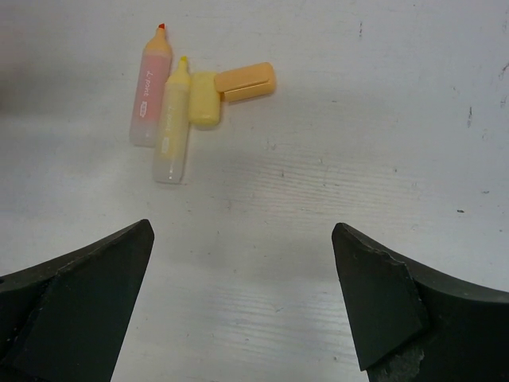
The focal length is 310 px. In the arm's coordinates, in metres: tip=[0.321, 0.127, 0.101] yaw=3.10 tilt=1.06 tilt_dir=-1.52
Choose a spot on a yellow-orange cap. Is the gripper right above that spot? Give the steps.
Yellow-orange cap: pixel (255, 79)
Going straight down, the gripper lands at: (264, 236)
Gap right in the image ≈ -0.004 m
Gap up in the image ≈ 0.115 m
Image right, in the arm's axes = (cos(yaw), sin(yaw)) = (cos(3.10), sin(3.10)) = (-0.999, 0.042)
Image up, in the arm's axes = (-sin(yaw), cos(yaw)) = (-0.042, -0.999)
Move = gap right × image right + gap up × image up = -0.004 × (-0.999, 0.042) + 0.115 × (-0.042, -0.999) = (-0.001, -0.115) m
Target = tip + move = (0.321, 0.127) + (-0.001, -0.115) = (0.320, 0.012) m
Length of the move = √((-0.001)² + (-0.115)²) = 0.115 m
Lined up (within 0.02 m)? 0.115 ≥ 0.02, so no
